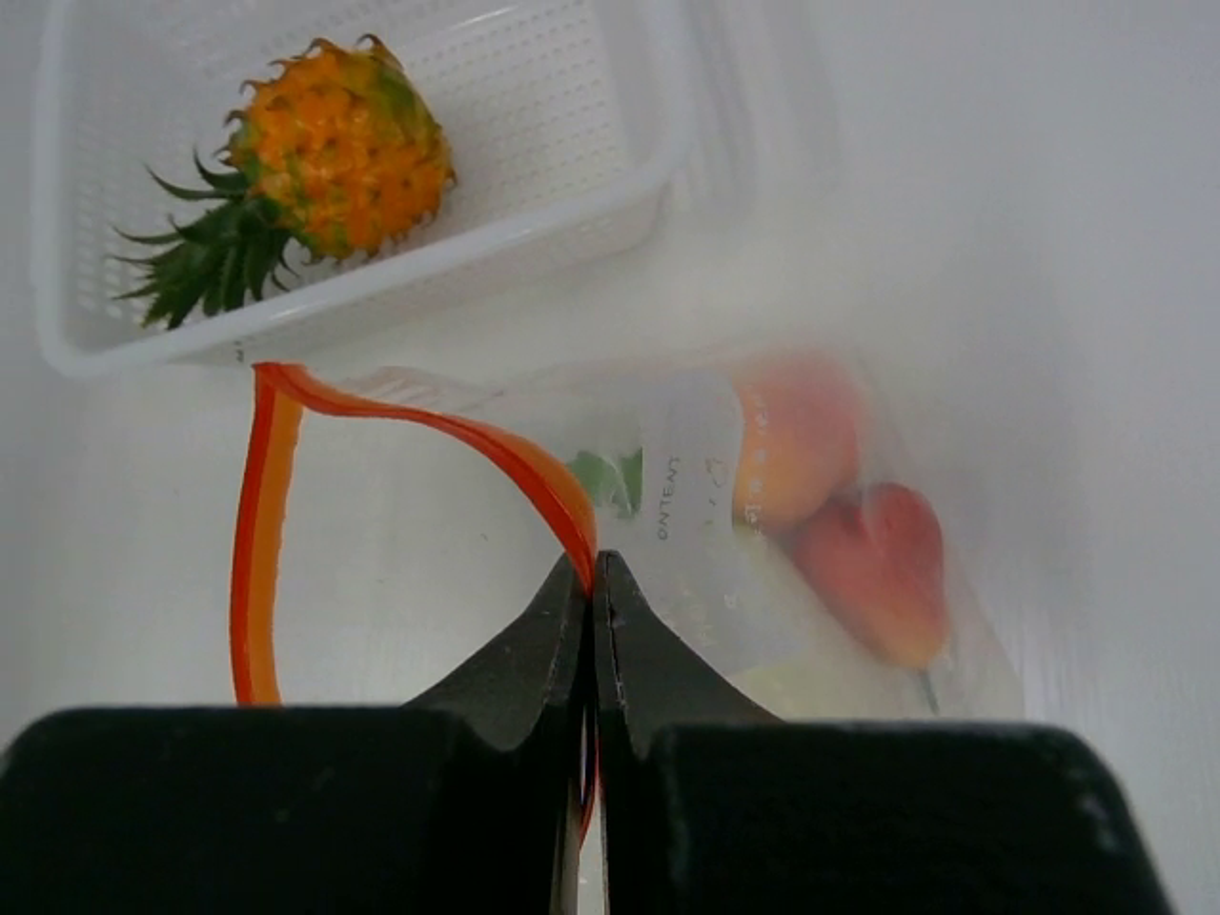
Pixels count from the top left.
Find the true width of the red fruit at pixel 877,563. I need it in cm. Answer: Something like 8.0 centimetres.
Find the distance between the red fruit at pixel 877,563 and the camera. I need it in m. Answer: Approximately 0.344 metres.
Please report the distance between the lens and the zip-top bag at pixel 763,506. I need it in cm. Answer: About 35.8 centimetres from the camera.
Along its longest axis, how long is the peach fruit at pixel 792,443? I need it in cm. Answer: Around 8.7 centimetres, longest side.
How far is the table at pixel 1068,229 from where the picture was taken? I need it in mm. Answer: It's about 362 millimetres away.
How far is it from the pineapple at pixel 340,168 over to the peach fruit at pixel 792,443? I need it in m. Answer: ~0.260 metres
